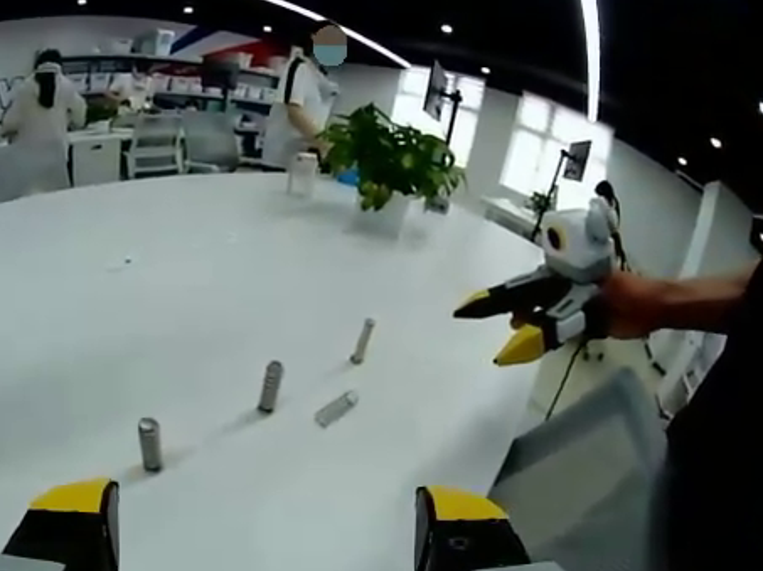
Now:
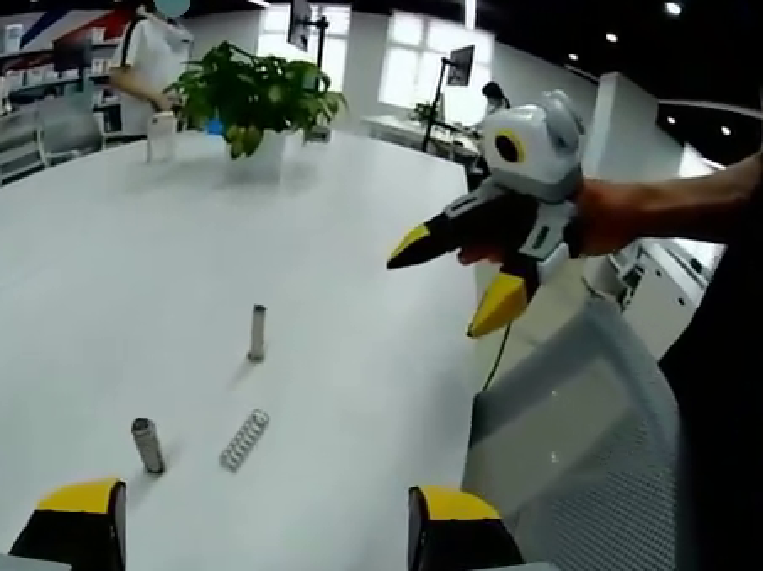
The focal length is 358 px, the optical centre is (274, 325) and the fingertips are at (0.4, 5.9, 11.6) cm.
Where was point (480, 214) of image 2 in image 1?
[531, 289]
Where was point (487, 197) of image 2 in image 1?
[538, 276]
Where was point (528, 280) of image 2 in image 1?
[546, 332]
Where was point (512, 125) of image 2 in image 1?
[559, 220]
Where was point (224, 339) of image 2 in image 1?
[331, 341]
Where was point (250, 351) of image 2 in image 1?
[353, 354]
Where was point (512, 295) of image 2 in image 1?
[530, 339]
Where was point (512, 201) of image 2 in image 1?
[556, 281]
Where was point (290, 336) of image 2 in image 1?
[388, 353]
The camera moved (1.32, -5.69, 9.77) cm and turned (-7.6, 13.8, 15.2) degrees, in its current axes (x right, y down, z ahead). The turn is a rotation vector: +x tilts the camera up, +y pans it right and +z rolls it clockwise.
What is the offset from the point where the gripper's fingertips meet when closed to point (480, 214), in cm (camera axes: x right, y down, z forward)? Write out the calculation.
In image 1: (531, 289)
Lens distortion: too large to triangulate
Estimated depth ≈ 24.4 cm
Right of the camera ≈ 16.7 cm
Down from the camera ≈ -9.0 cm
From the fingertips = (right, down, depth) − fingertips = (16.7, -9.0, 24.4) − (0.4, 5.9, 11.6) = (16.3, -14.9, 12.8) cm
Between the fingers? no
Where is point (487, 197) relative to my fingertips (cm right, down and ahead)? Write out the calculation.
In image 1: (538, 276)
Lens distortion: too large to triangulate
Estimated depth ≈ 24.2 cm
Right of the camera ≈ 17.5 cm
Down from the camera ≈ -10.5 cm
From the fingertips = (right, down, depth) − fingertips = (17.5, -10.5, 24.2) − (0.4, 5.9, 11.6) = (17.1, -16.4, 12.6) cm
Between the fingers? no
